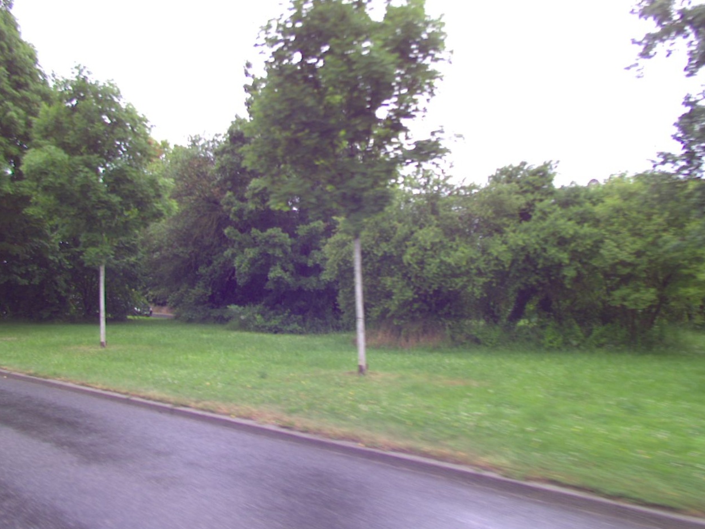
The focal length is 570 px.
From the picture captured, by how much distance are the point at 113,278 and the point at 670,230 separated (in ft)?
81.7

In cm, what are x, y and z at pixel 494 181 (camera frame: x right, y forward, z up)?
(445, 1844, 253)

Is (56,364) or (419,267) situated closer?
(56,364)

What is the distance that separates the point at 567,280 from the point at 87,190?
12.4 meters

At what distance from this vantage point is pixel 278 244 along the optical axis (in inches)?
841

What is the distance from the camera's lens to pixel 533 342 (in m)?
16.3

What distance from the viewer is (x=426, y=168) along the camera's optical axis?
8839mm

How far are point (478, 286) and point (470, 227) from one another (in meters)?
1.77

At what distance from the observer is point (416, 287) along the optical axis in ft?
56.4

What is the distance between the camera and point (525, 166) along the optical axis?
1817cm

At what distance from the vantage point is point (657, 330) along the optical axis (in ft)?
54.5

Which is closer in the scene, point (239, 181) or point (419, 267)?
point (419, 267)

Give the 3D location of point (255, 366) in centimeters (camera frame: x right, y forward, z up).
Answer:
(-186, 1062, -190)

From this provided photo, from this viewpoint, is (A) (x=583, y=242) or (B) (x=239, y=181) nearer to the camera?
(A) (x=583, y=242)

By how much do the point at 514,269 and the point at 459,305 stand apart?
2365 millimetres

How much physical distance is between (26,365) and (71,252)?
60.6 ft

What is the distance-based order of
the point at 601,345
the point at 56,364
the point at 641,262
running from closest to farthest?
the point at 56,364
the point at 641,262
the point at 601,345

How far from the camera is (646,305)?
47.3 feet

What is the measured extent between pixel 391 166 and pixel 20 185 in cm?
1447

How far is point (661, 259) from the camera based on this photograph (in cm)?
1452

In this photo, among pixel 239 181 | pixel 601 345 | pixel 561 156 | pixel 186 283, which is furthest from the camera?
pixel 186 283

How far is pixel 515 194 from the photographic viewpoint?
1771 cm

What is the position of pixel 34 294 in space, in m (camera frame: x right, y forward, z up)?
(-14.91, 25.38, -1.36)
